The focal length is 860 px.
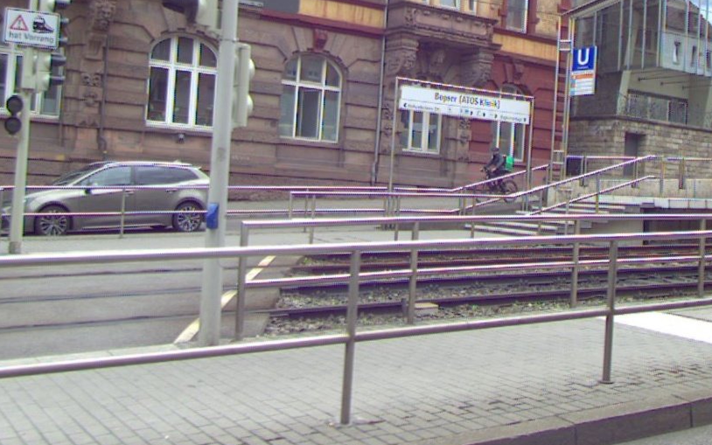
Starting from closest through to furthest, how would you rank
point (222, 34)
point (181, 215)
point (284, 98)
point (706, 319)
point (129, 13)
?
point (222, 34) → point (706, 319) → point (181, 215) → point (129, 13) → point (284, 98)

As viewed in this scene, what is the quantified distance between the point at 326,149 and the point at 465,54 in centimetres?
583

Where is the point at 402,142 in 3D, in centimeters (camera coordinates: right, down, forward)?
(158, -261, 2866)

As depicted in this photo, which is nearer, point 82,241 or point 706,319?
point 706,319

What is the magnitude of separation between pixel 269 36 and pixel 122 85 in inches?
186

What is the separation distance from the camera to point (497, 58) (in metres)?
30.1

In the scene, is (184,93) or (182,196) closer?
(182,196)

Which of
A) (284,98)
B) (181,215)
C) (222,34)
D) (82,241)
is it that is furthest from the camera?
(284,98)

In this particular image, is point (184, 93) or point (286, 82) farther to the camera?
point (286, 82)

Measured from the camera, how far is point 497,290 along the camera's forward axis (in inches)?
385

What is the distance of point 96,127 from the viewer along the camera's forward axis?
2296 cm

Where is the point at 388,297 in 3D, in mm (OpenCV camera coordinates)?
(340, 736, 8925)

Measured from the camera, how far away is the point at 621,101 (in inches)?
1489

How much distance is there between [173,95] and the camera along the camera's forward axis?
24860 mm

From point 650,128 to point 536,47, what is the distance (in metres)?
6.88

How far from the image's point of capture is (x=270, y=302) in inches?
346

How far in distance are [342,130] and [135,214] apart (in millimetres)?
10917

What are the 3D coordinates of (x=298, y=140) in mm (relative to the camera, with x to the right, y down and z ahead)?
(-1750, -2452, 26478)

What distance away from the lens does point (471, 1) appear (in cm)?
2828

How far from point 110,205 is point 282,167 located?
35.0 ft

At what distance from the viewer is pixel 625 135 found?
1356 inches

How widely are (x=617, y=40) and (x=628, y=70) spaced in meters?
2.50

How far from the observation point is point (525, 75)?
30.8 metres
